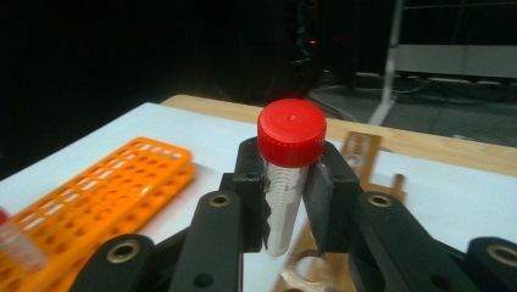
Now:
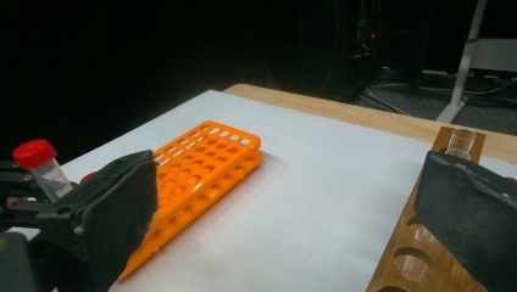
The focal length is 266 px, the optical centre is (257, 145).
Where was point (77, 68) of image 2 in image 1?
out of view
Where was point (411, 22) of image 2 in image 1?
[343, 29]
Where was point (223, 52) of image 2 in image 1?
[165, 61]
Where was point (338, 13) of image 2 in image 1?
[276, 22]
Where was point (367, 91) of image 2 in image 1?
[311, 94]
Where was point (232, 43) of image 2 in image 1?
[174, 51]
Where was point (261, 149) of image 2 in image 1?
[195, 161]
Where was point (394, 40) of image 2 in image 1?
[331, 46]
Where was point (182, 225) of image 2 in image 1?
hidden
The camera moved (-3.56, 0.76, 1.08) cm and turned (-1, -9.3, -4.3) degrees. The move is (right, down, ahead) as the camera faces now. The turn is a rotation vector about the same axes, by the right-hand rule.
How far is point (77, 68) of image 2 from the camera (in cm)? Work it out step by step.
Match in image 1: out of view, so can't triangulate
Depth by eye ≈ 83.8 cm
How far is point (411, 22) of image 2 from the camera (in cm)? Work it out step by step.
Match in image 1: (343, 29)
Lens distortion: small
Corrected for the turn = (343, 29) rotated by (1, 9.3, 4.3) degrees = (404, 24)
Disparity in x = 404 - 411 = -7 px, too small to triangulate
Depth by eye ≈ 152.7 cm
